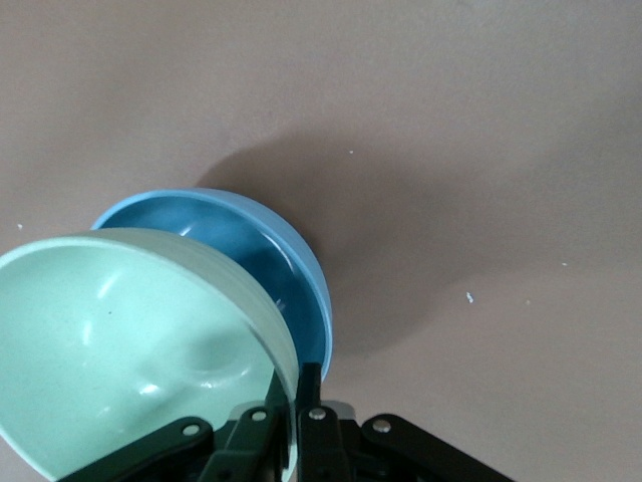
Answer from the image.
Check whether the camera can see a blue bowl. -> Yes.
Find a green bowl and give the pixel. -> column 129, row 340
